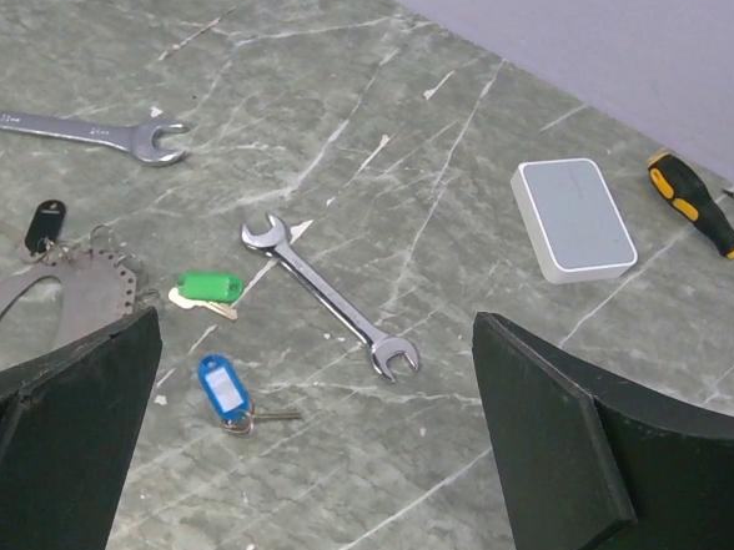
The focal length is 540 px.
- How far apart sideways are the gripper tips and the pale plastic box @ <574, 218>, and in what direction?
a) right 19.3 cm b) left 19.3 cm
- a
- How far off is the pale plastic box @ <574, 218> from whoever took this picture?
a) 29.4 cm b) 43.0 cm
- b
- Left or right of the claw is the blue-tagged key @ <224, 384>?
a) right b) left
- b
- What is the projected distance from the fingertips to the blue-tagged key @ <224, 384> along the approach direction?
a) 8.9 cm b) 18.6 cm c) 4.3 cm
- a
- can u tell if the green-tagged key @ <210, 287> is left or right of gripper
a) left b) right
- a
